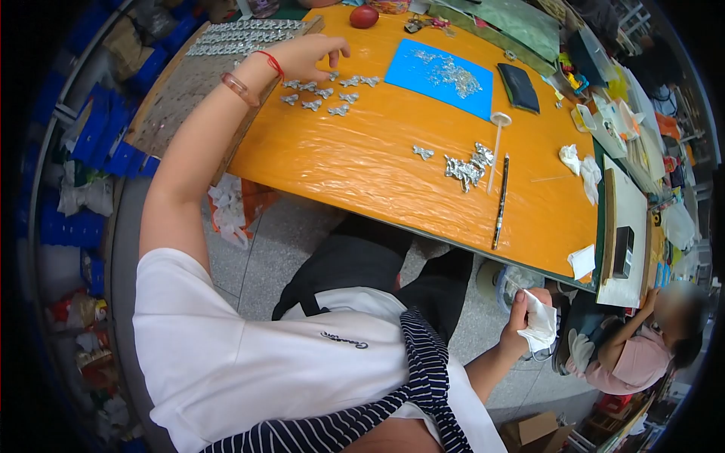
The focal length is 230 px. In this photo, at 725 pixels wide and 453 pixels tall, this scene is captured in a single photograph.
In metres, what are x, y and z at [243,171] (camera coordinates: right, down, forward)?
(-0.204, -0.081, 0.319)

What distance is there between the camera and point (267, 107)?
33.0cm

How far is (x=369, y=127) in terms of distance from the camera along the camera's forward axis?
0.337 metres

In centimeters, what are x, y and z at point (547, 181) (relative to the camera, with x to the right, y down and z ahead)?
(33.8, -8.0, 35.3)

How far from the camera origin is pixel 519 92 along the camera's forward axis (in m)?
0.337

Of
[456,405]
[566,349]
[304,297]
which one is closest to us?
[456,405]

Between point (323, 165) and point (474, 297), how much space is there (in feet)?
3.489

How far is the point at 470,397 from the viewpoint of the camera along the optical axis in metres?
0.197

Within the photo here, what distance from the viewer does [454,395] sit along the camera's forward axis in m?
0.184

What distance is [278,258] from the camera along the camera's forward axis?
105.0 cm

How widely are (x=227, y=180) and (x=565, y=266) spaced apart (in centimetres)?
92.7

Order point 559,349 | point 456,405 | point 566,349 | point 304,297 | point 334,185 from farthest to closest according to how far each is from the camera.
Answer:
point 559,349
point 566,349
point 304,297
point 334,185
point 456,405

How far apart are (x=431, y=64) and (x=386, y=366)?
479 millimetres

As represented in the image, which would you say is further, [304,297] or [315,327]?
[304,297]

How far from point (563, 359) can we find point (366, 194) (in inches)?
47.65

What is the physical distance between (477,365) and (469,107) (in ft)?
1.408

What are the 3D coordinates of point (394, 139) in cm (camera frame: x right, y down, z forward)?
(3.3, -12.8, 34.0)

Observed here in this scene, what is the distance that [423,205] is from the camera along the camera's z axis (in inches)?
13.08

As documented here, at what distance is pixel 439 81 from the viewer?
35.1 centimetres

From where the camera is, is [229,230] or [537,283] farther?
[537,283]

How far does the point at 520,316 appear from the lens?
0.223m

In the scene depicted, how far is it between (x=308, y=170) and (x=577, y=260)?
531 mm

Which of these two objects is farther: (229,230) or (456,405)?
(229,230)
